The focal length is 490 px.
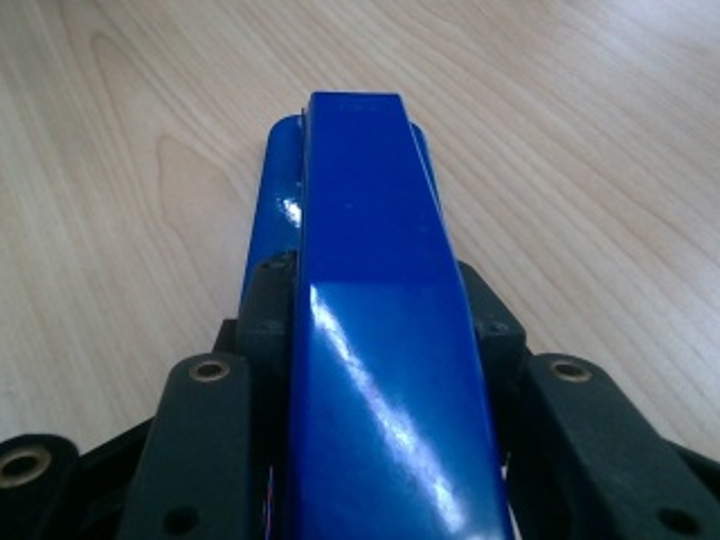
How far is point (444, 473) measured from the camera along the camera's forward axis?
6.1cm

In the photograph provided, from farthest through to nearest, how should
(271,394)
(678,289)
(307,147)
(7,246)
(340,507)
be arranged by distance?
(678,289), (7,246), (307,147), (271,394), (340,507)

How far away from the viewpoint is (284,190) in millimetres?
123

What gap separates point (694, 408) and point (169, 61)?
194 mm

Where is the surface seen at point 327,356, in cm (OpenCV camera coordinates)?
(-0.5, 1.2, 6.9)

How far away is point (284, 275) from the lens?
9.3 centimetres

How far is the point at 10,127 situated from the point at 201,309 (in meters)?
0.090

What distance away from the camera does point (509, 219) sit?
0.157 metres

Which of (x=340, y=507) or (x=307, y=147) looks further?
(x=307, y=147)

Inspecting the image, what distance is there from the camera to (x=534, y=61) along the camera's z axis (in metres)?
0.201

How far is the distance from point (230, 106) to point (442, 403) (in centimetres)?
13.3

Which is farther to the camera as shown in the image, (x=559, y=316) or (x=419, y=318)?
(x=559, y=316)

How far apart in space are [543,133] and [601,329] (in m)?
0.076

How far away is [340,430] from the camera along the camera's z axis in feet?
0.206

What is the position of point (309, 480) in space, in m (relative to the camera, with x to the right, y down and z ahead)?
(-0.006, 0.026, 0.059)

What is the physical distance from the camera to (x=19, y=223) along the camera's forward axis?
0.128m

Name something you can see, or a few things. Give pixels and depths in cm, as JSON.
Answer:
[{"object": "stapler", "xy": [367, 304], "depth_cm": 7.5}]

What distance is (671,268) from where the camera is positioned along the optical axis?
157 mm
